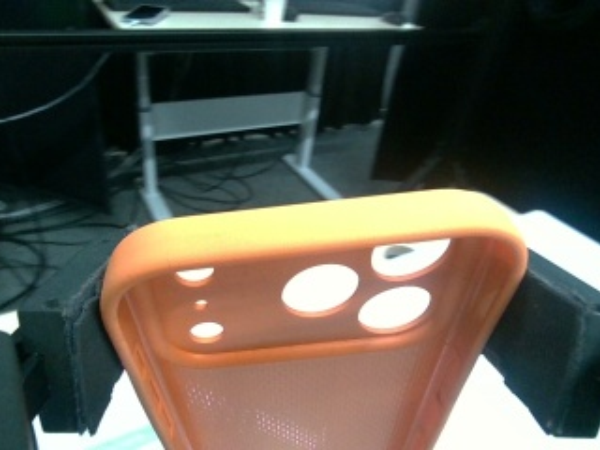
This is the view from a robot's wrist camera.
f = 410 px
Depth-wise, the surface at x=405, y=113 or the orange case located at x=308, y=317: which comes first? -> the orange case located at x=308, y=317
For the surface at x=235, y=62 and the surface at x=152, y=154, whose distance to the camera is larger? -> the surface at x=235, y=62
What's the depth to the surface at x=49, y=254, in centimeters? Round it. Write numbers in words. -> one hundred thirty-four centimetres
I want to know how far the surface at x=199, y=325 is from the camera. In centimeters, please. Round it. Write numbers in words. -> eight centimetres
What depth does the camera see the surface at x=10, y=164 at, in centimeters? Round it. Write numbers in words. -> one hundred thirty centimetres
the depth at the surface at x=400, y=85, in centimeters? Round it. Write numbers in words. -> one hundred fifty-six centimetres
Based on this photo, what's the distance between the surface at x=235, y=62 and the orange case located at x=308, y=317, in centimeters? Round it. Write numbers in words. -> one hundred ninety-five centimetres
